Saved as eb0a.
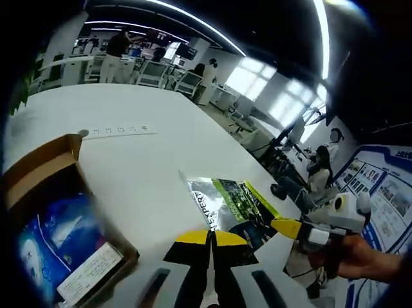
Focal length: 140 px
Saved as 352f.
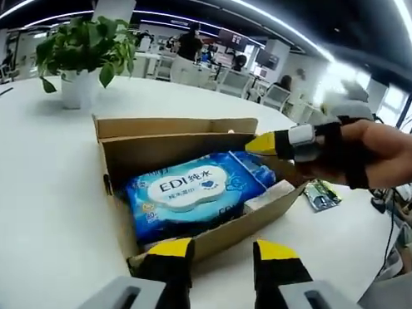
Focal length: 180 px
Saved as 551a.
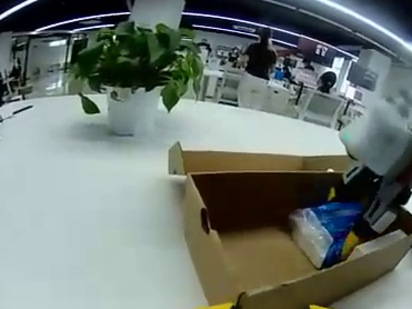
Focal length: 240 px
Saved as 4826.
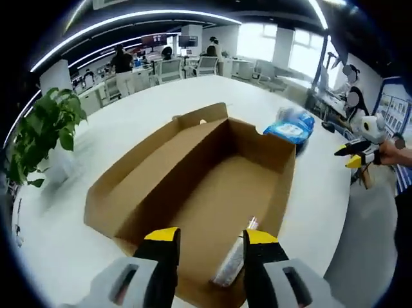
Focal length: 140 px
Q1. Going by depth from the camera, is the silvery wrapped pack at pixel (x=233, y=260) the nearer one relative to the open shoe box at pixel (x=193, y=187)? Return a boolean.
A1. true

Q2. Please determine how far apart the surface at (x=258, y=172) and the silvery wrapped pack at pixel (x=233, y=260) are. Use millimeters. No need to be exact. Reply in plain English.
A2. Straight line: 192 mm.

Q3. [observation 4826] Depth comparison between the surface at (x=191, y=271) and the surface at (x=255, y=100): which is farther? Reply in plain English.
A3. The surface at (x=255, y=100) is further.

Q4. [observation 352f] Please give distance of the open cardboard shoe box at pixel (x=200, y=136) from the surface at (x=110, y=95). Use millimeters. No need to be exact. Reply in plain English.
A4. Looks like 509 mm.

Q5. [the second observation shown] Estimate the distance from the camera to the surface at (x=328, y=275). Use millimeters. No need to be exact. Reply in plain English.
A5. It's 185 mm away.

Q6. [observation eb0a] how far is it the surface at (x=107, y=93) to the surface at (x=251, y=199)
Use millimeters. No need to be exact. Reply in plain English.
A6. About 761 mm.

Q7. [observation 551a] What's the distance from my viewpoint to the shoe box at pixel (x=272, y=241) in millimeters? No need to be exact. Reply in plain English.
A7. Estimated at 287 mm.

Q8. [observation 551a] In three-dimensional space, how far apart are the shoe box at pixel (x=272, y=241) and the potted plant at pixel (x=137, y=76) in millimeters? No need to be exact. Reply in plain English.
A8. I'd say 438 mm.

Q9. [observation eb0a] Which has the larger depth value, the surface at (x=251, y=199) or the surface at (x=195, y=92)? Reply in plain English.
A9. It's the surface at (x=195, y=92).

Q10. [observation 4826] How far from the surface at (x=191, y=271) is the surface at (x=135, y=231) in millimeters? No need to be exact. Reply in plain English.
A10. Looks like 102 mm.

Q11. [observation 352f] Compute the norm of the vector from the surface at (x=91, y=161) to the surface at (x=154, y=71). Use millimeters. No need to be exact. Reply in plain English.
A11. 3004 mm

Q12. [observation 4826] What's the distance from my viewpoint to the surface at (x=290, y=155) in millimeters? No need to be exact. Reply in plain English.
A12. It's 237 mm away.

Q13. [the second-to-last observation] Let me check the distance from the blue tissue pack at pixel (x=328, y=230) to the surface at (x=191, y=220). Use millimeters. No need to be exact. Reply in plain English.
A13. I get 173 mm.

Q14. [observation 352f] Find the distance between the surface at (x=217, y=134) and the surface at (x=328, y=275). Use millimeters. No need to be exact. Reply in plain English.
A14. My estimate is 317 mm.

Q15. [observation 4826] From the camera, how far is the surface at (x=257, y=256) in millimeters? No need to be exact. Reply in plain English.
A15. That's 66 mm.

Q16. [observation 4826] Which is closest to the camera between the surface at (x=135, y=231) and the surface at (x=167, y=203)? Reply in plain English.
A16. The nearer one is the surface at (x=135, y=231).

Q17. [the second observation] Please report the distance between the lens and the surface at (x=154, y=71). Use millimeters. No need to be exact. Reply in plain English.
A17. Its depth is about 2785 mm.

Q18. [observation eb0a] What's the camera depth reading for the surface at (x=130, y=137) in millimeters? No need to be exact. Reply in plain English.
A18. Approximately 342 mm.

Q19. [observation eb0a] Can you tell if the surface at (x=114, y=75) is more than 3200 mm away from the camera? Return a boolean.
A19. false

